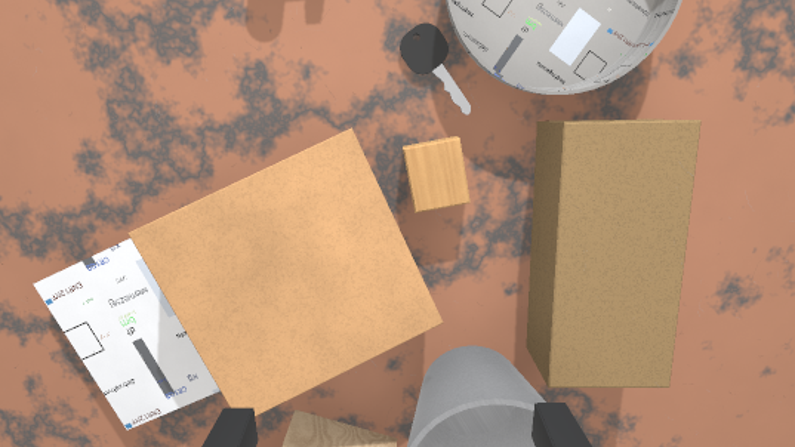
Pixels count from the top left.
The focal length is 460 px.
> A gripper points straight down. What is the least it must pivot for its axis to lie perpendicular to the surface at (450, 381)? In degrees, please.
Approximately 80 degrees.
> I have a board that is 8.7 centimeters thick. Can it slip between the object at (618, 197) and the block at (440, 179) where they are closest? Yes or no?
No.
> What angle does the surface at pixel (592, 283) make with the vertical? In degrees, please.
Approximately 90 degrees.
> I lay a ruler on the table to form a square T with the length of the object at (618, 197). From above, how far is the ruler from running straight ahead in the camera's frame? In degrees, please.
Approximately 89 degrees.
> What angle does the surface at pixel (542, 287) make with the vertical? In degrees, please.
Approximately 0 degrees.
